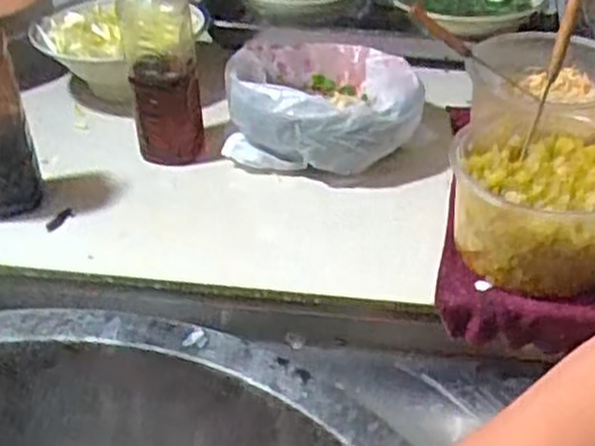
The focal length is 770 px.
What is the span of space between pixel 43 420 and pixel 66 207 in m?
0.207

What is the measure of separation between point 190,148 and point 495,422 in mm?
502

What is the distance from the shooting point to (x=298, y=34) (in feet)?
3.160

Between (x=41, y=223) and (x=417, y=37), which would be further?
(x=417, y=37)

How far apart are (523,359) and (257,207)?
1.000 feet

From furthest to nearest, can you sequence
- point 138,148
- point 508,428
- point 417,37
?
point 417,37 > point 138,148 > point 508,428

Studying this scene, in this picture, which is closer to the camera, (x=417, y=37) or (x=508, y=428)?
(x=508, y=428)

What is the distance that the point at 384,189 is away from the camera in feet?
2.427

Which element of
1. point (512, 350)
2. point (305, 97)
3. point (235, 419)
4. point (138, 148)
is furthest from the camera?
point (138, 148)

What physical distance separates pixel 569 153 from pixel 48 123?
1.795 ft

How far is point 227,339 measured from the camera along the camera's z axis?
563 millimetres

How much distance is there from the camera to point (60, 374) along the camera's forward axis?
1.912ft

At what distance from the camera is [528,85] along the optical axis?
824 millimetres

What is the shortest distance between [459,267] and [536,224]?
0.085 m

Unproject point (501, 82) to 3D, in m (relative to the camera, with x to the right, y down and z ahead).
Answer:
(0.198, -0.137, 0.737)

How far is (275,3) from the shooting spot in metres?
0.914

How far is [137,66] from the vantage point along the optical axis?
2.345 ft

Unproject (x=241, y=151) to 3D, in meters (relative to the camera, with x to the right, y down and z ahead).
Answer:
(-0.054, -0.070, 0.755)

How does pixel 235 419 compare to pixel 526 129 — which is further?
pixel 526 129

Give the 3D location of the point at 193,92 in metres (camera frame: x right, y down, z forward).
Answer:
(-0.099, -0.125, 0.739)

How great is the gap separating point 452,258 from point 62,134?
462mm

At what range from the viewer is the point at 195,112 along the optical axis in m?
0.751

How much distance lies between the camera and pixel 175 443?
577 mm
